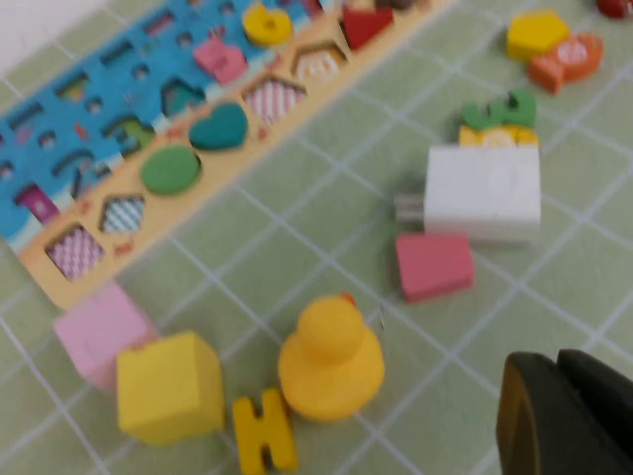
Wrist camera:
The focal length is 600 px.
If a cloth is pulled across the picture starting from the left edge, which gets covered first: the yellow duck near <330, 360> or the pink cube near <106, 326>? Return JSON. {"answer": "the pink cube"}
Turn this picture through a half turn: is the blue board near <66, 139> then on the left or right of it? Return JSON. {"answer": "right"}
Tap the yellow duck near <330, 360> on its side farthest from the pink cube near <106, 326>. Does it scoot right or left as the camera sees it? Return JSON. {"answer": "left"}
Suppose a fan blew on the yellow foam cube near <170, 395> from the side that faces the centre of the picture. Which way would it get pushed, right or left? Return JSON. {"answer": "left"}
